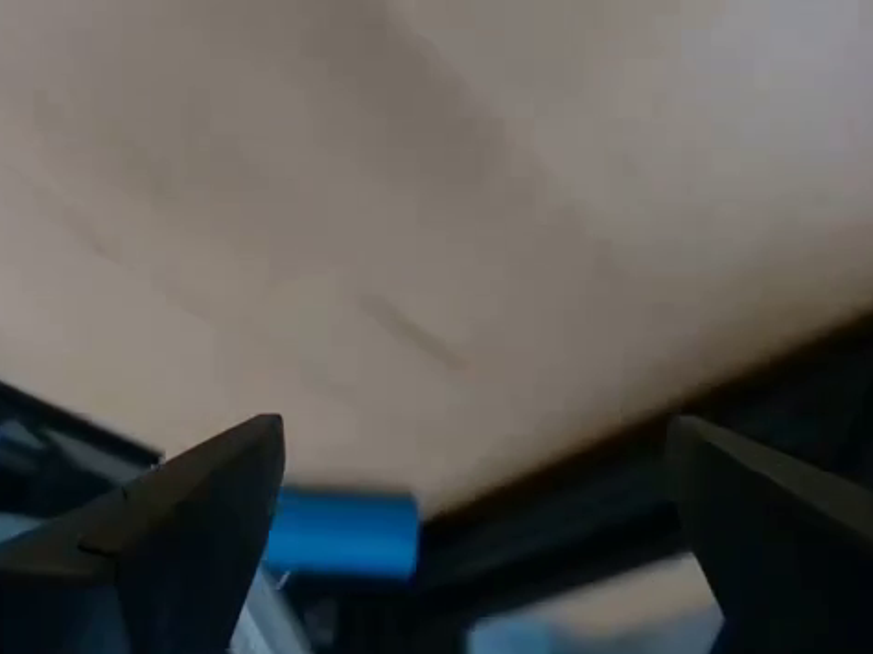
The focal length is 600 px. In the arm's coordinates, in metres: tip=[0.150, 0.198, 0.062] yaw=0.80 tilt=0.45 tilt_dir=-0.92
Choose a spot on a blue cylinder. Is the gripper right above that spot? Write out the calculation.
Blue cylinder: pixel (345, 533)
Spot straight below the gripper: (480, 214)
Offset right in the image ≈ -0.047 m
Offset up in the image ≈ -0.149 m
Image right, in the arm's axes = (cos(yaw), sin(yaw)) = (cos(0.80), sin(0.80)) = (0.697, 0.717)
Image up, in the arm's axes = (-sin(yaw), cos(yaw)) = (-0.717, 0.697)
Move = offset right × image right + offset up × image up = -0.047 × (0.697, 0.717) + (-0.149) × (-0.717, 0.697) = (0.074, -0.138) m
Target = tip + move = (0.150, 0.198) + (0.074, -0.138) = (0.224, 0.060) m
Length of the move = √(0.074² + (-0.138)²) = 0.157 m
Lined up (within 0.02 m)? 0.157 ≥ 0.02, so no
